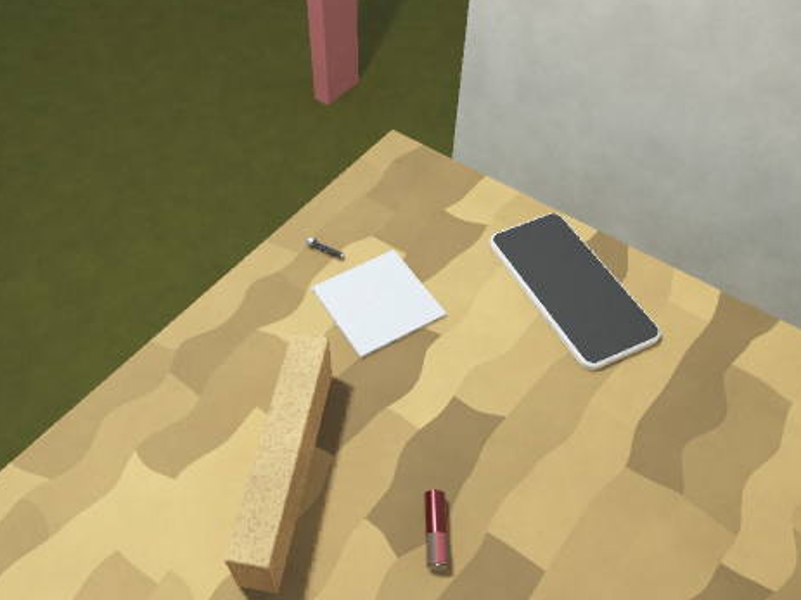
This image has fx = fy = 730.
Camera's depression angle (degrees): 52 degrees
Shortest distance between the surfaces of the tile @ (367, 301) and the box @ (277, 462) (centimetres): 2.7cm
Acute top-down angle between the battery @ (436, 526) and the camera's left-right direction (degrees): 89 degrees
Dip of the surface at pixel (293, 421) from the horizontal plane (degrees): 0 degrees
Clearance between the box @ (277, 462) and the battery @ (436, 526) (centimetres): 8.3cm
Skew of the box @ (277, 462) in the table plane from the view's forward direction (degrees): 7 degrees
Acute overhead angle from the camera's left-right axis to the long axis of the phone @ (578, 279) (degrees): 63 degrees
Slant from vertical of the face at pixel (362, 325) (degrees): 90 degrees
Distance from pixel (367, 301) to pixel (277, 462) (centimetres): 18.2cm
